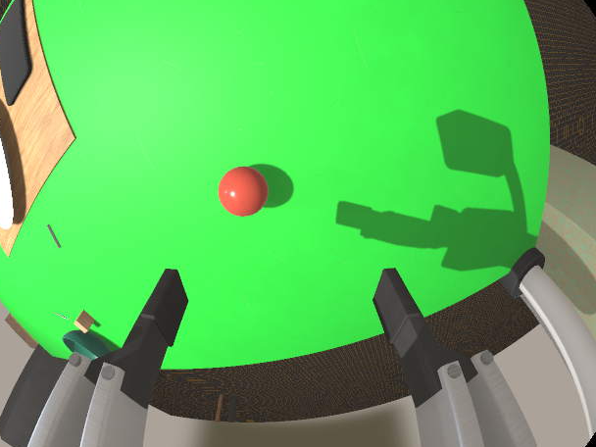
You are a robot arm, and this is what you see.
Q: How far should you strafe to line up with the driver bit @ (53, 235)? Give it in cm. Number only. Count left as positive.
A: 32.5
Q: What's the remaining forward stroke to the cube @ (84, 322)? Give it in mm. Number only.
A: 105
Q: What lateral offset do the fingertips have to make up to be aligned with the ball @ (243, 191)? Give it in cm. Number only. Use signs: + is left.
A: 2.4
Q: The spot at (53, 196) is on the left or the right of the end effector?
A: left
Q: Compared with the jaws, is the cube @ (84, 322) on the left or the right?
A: left
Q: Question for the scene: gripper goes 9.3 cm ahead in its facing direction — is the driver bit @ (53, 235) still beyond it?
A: yep
